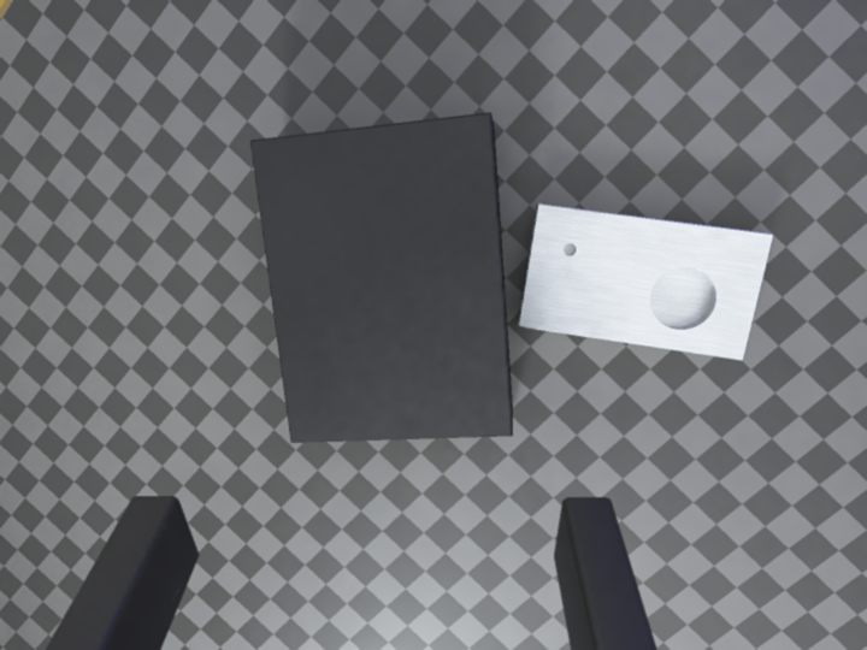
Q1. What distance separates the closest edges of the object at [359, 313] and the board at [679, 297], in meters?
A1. 0.005

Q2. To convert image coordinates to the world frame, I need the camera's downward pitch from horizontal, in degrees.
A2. 77

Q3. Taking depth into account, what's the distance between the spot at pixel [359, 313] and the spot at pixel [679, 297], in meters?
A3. 0.137

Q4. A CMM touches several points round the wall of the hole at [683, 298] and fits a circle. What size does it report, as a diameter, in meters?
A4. 0.027

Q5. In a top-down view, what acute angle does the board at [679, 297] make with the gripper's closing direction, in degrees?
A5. 8

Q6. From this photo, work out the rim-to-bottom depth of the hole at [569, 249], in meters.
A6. 0.006

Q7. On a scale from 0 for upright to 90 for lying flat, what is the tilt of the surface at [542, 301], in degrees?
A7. 90

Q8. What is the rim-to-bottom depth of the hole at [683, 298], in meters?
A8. 0.007

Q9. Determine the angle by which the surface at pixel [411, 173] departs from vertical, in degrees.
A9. 90

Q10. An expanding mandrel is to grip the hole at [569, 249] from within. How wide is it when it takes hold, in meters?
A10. 0.005

